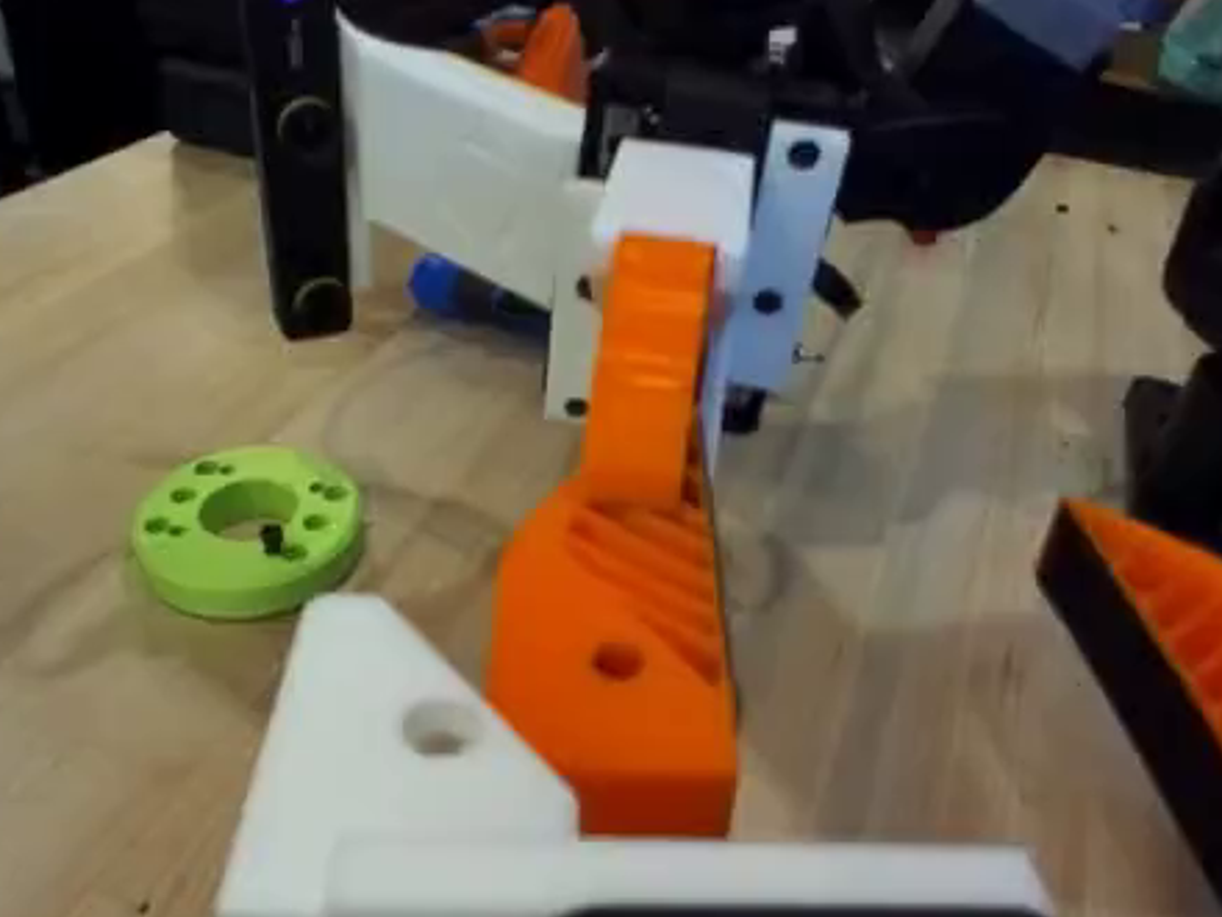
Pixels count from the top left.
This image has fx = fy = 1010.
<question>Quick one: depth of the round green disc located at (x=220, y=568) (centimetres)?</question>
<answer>About 37.7 centimetres from the camera.</answer>
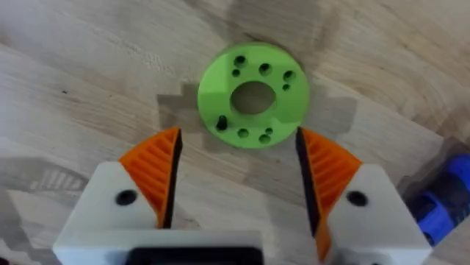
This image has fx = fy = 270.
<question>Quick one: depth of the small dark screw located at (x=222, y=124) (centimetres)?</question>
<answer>About 21.9 centimetres from the camera.</answer>
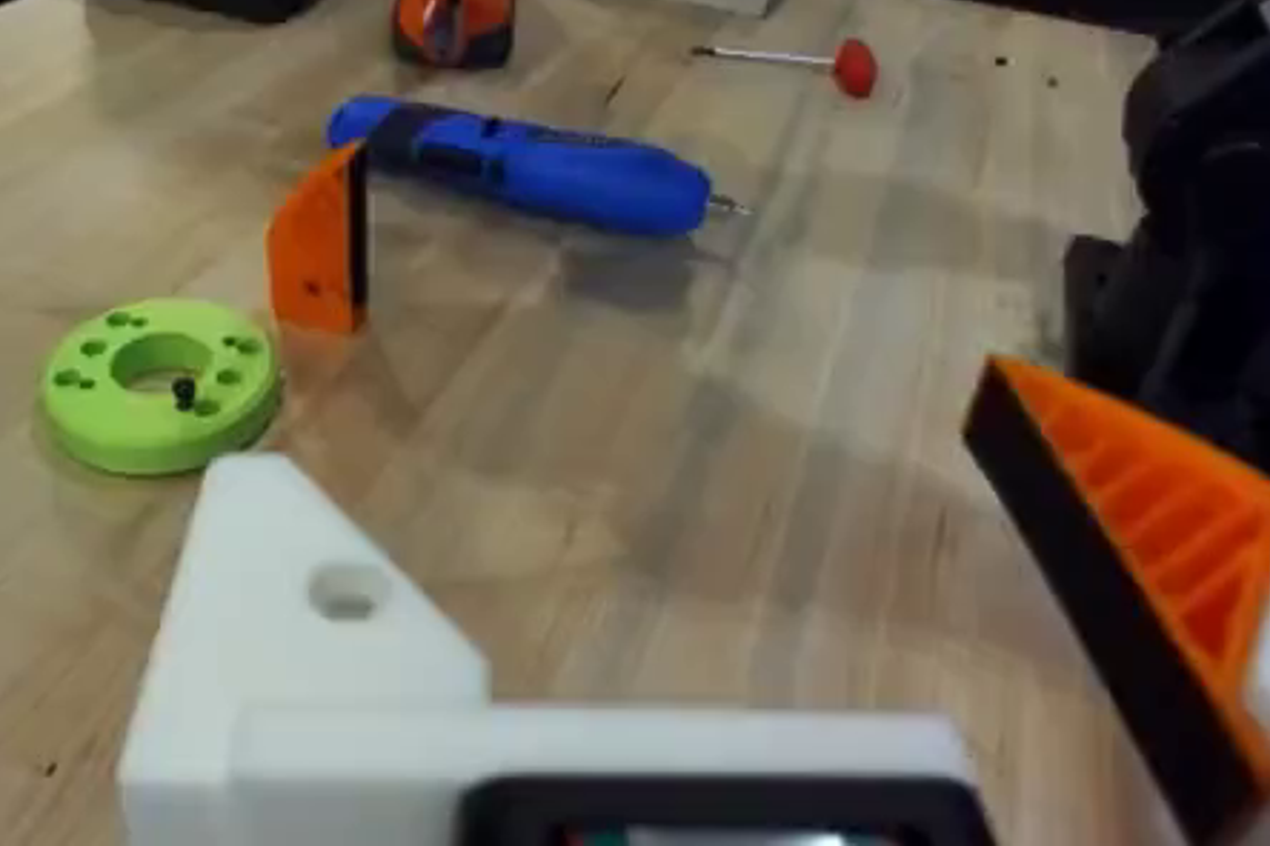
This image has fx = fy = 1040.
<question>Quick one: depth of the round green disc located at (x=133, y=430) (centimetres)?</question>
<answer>About 37.7 centimetres from the camera.</answer>
